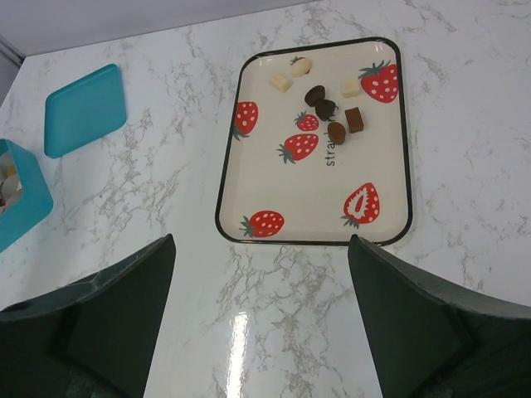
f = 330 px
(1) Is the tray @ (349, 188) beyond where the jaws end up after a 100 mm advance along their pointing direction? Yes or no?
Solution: yes
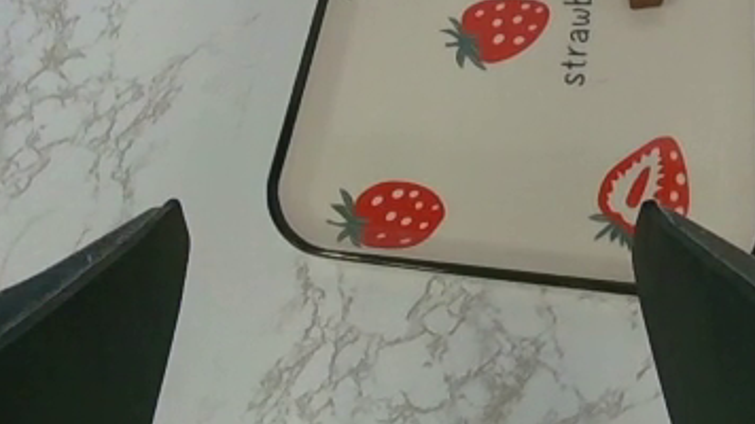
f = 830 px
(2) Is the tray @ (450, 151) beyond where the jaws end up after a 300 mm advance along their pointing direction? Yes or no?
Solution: no
